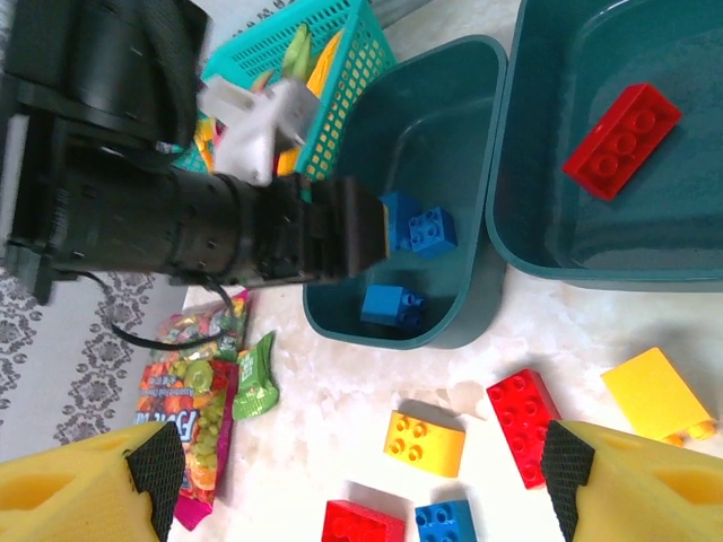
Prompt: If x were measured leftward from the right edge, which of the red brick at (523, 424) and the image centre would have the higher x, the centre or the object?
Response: The centre.

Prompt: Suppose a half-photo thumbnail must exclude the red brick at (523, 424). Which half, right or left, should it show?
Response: Left.

